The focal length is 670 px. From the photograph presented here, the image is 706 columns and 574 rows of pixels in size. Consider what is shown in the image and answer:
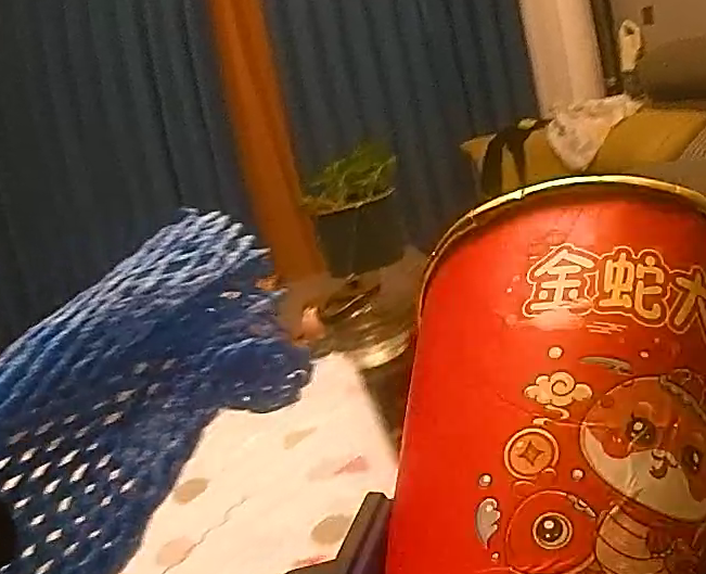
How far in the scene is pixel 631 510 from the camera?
80 mm

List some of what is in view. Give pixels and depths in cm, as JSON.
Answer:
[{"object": "red paper cup", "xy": [563, 450], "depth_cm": 8.6}]

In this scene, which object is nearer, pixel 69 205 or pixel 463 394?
pixel 463 394

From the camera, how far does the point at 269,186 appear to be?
3302 millimetres

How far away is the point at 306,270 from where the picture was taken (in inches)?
134.05

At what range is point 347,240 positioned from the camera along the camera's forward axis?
1425 mm

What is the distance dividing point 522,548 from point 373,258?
1355 mm

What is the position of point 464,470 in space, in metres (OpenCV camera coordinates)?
(0.015, 0.026, 0.093)

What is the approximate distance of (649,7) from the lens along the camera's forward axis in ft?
9.155

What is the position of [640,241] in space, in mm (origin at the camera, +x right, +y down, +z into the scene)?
(45, -8, 100)

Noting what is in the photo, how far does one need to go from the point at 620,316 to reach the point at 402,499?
45mm

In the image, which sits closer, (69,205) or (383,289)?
(383,289)

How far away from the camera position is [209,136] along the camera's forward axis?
3253mm

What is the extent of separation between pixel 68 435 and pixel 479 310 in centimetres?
11.4

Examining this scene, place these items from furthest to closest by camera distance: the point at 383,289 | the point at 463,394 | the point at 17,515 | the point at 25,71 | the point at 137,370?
the point at 25,71, the point at 383,289, the point at 137,370, the point at 17,515, the point at 463,394

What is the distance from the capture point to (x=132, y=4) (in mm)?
3077

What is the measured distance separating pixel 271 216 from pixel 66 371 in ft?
10.531

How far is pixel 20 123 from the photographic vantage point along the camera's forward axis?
3101 millimetres
